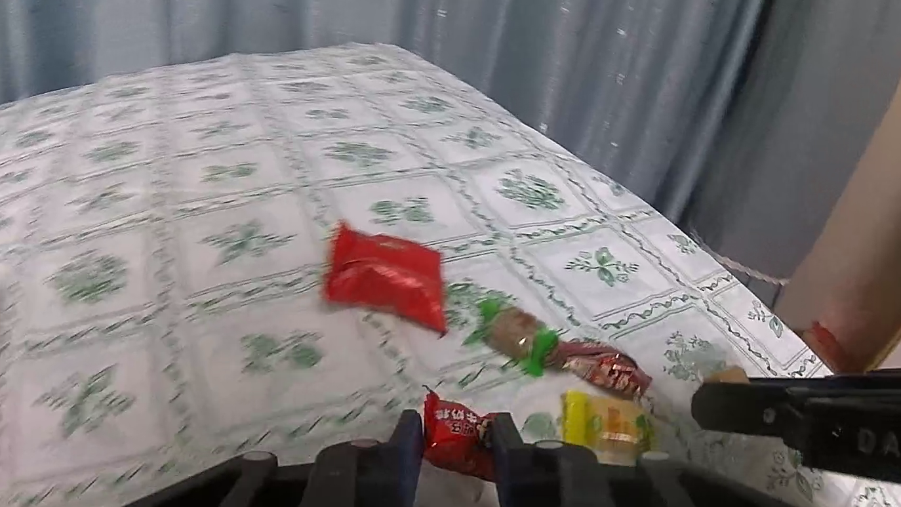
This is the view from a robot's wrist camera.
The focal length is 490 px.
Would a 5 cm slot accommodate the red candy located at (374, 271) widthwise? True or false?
True

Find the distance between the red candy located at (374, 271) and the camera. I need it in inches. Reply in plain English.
The red candy located at (374, 271) sits 9.0 in from the camera.

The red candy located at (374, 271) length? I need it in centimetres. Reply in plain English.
Measured end to end, the red candy located at (374, 271) is approximately 5.8 cm.

